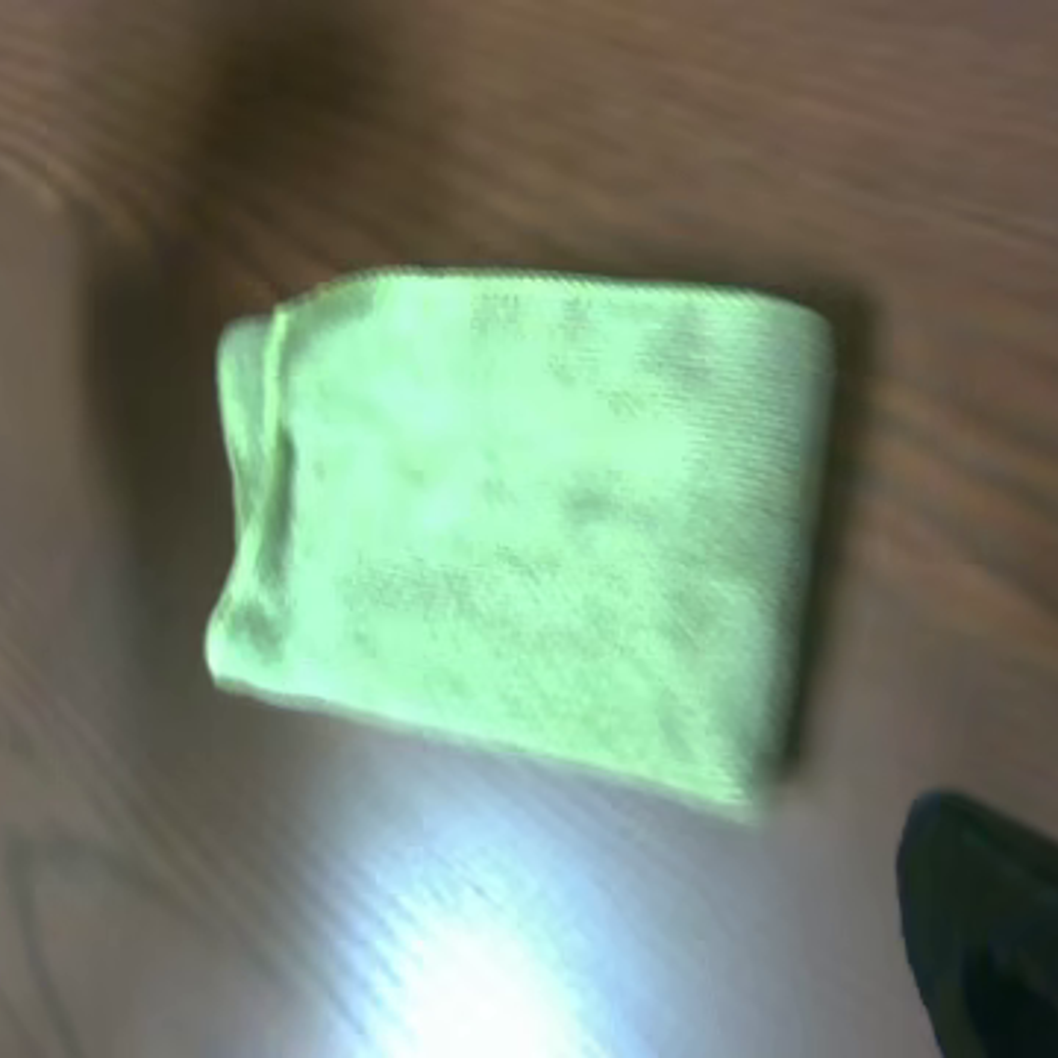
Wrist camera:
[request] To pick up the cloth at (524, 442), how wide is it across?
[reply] around 15.0 centimeters
